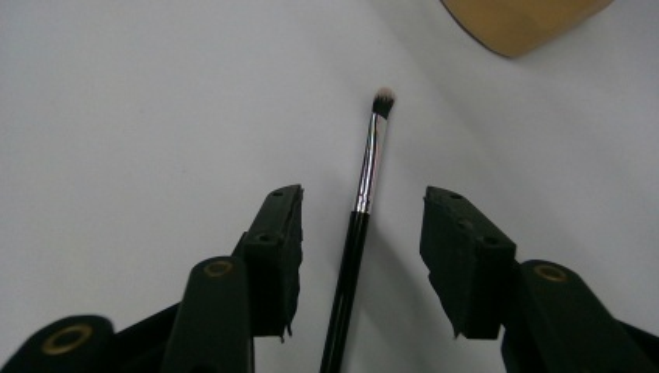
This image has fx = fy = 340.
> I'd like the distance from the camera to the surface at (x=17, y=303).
about 13.4 cm
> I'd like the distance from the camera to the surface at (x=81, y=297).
about 13.2 cm
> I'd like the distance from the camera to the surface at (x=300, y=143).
about 14.0 cm
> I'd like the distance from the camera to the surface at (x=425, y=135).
about 13.7 cm
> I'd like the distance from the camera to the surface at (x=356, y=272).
about 12.6 cm
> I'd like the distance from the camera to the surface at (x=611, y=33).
about 14.1 cm
